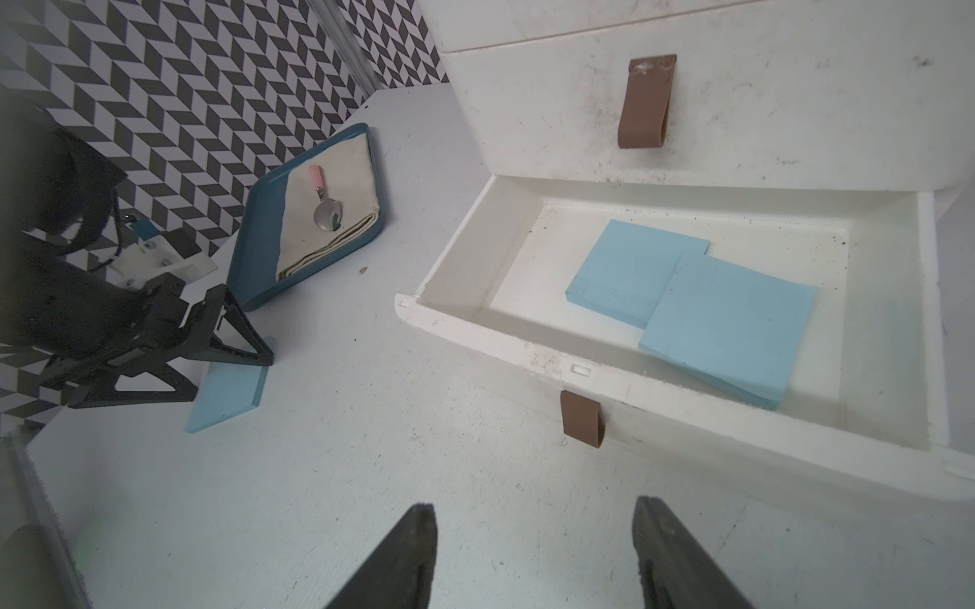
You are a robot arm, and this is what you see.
I need the width of the pale blue sticky note at (621, 280).
1. 2.7 centimetres
2. 5.8 centimetres
2

Not the pixel distance, the real one: how far is the pale blue sticky note at (621, 280) from the dark blue tray at (255, 286)?
1. 28.1 centimetres
2. 43.1 centimetres
2

Straight-line distance, the drawer at (848, 451) to the beige cloth at (343, 161)?
1. 116.8 centimetres
2. 59.3 centimetres
3. 83.2 centimetres
2

Distance of the dark blue tray from the lens?
1. 41.7 centimetres
2. 20.0 centimetres
3. 86.7 centimetres
4. 9.6 centimetres
1

For my depth test, please say which of the pale blue sticky note at (621, 280) and the beige cloth is the farther object.
1. the pale blue sticky note
2. the beige cloth
2

